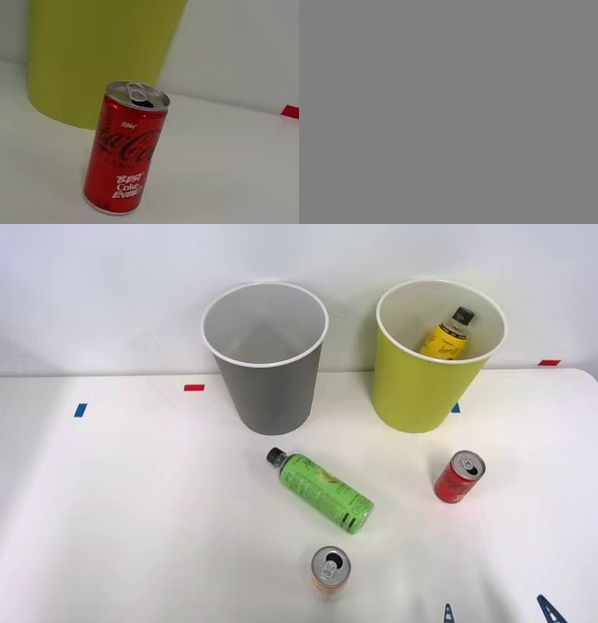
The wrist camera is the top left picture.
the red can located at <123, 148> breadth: 5.0 cm
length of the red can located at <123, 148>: 11.2 cm
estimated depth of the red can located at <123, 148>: 32.2 cm
